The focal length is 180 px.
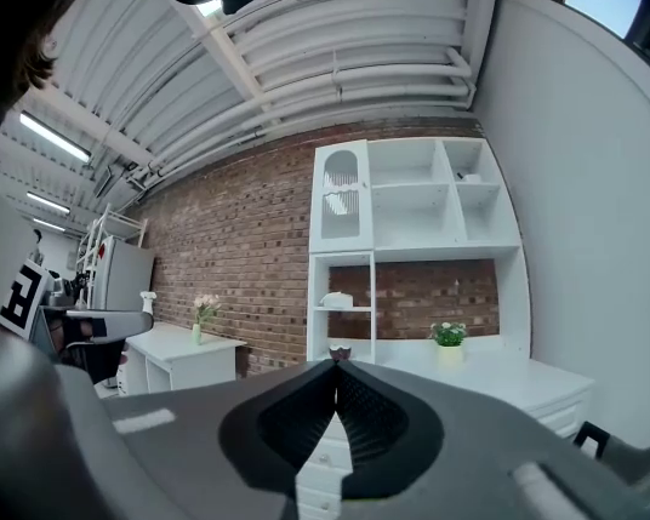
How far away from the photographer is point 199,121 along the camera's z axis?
1.590 metres

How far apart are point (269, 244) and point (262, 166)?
77.3 centimetres

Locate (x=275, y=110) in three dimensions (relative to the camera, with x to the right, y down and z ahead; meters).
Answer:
(-0.420, -1.223, 1.273)

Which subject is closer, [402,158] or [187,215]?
[402,158]

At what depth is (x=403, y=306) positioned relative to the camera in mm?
949

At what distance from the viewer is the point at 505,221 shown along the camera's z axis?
2.093 ft

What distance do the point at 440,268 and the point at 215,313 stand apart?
1.621m

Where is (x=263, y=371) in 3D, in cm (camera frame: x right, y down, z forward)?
(-42.2, 74.0, 108.7)

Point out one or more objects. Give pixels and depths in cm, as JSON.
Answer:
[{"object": "tissues", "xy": [338, 298], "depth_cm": 75.1}]

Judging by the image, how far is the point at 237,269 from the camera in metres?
1.337

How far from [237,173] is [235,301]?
1.186 m

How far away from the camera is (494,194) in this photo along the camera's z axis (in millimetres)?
695

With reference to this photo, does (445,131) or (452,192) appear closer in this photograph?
(452,192)

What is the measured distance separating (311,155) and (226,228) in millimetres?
923

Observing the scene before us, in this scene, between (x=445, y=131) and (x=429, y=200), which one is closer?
(x=429, y=200)

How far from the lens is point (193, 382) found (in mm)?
715

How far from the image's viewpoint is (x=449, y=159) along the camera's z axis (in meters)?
0.872

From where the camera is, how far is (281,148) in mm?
1521
